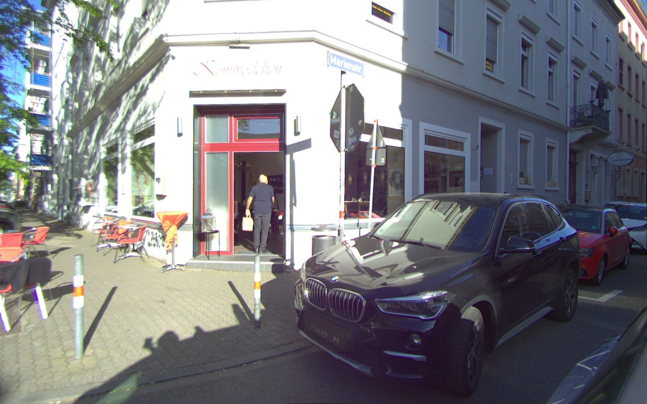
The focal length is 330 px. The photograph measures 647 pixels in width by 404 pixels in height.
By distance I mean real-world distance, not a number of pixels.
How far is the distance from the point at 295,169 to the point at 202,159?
80.4 inches

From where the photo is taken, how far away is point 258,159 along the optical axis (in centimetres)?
1466

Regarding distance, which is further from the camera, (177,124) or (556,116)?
(556,116)

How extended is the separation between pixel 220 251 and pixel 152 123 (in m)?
3.46

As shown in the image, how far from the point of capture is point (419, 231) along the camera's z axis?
473 cm

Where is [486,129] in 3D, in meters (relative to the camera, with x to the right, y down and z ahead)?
(6.04, -2.41, 12.10)

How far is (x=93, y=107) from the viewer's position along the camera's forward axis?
481 inches

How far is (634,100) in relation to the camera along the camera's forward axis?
2225 cm

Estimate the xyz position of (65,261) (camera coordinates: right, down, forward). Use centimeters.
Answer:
(-553, 133, 729)

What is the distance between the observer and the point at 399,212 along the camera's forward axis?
4.46 m

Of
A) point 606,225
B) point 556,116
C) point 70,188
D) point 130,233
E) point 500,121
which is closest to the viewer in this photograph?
point 606,225

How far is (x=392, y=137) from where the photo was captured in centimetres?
897

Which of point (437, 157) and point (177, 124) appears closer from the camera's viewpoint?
point (177, 124)

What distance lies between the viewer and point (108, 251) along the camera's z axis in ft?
27.4

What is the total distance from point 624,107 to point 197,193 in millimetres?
26793

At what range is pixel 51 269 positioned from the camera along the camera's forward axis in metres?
6.41

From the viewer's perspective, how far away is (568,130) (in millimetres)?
15279

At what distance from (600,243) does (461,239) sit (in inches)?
119

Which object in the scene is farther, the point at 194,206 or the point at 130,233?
the point at 130,233

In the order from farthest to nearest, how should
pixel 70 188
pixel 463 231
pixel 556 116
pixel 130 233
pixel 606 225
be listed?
pixel 70 188, pixel 556 116, pixel 130 233, pixel 606 225, pixel 463 231

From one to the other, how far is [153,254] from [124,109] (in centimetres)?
462

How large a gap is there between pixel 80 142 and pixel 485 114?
55.8 ft

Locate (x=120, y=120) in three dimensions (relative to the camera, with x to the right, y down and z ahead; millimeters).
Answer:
(-5947, -2247, 10025)
